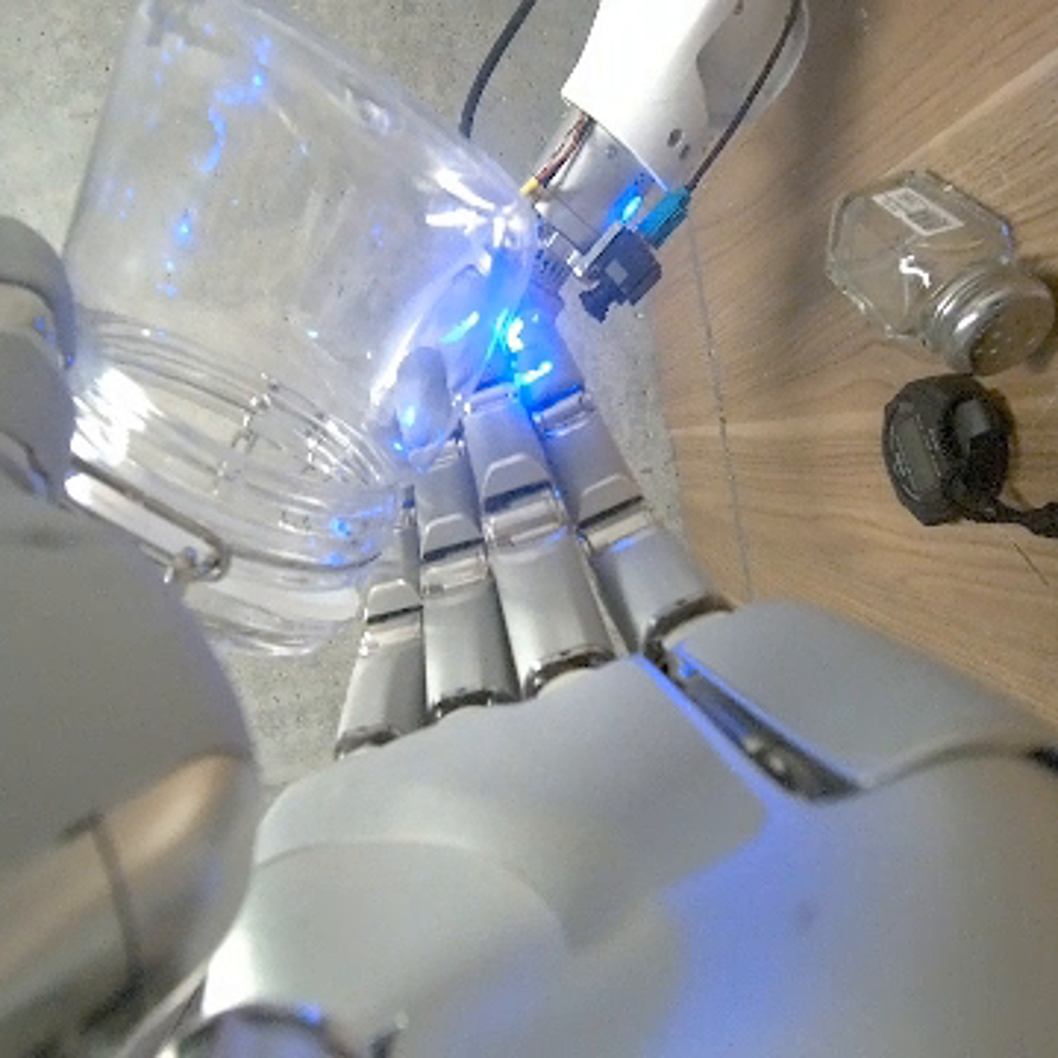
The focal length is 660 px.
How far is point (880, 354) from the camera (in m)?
0.355
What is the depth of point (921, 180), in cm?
28.4
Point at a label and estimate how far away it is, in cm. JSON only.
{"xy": [915, 210], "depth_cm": 26.9}
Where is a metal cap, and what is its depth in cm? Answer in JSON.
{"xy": [994, 310], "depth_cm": 23.5}
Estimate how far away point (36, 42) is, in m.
0.874
